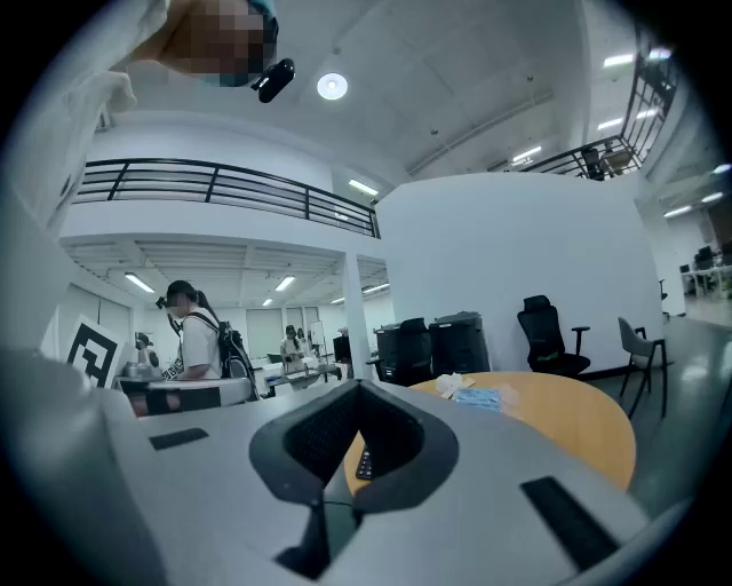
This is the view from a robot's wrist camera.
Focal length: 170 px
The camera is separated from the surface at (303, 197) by 2.7 meters.
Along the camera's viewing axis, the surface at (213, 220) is 1.6 meters out.
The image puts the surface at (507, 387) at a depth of 0.6 meters.
